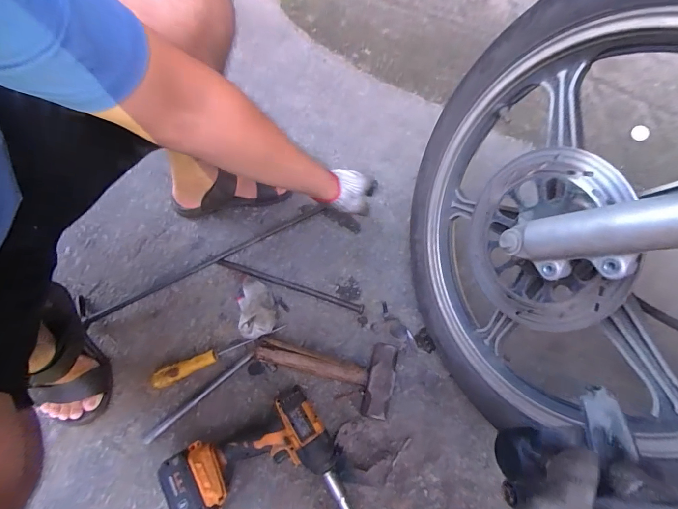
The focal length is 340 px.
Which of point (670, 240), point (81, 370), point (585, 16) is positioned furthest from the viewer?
point (81, 370)

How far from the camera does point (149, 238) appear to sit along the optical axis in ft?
2.441

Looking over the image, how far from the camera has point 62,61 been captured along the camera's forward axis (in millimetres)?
219

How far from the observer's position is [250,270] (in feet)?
2.337

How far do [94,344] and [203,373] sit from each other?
0.216 metres

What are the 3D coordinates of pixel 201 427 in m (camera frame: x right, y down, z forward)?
(-0.237, 0.298, 0.592)

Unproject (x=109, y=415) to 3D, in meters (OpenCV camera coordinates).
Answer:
(-0.396, 0.279, 0.594)

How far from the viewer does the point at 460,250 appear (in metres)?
0.735

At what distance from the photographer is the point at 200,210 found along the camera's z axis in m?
0.766

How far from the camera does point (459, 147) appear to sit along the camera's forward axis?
0.566m

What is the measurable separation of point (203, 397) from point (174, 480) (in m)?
0.130

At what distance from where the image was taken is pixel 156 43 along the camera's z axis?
286 millimetres

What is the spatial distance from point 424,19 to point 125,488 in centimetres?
127.9

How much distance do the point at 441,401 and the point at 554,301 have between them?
0.310m

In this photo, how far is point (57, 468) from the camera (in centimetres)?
57.1

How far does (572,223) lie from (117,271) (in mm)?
786

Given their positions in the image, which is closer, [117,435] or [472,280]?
[117,435]

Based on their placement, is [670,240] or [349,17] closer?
[670,240]

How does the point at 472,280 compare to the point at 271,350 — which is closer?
the point at 271,350

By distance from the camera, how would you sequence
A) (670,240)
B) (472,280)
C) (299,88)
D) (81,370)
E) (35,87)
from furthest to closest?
(299,88), (472,280), (81,370), (670,240), (35,87)

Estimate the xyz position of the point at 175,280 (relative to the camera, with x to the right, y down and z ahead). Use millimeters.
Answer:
(-333, 53, 701)

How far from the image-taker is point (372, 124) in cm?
89.5
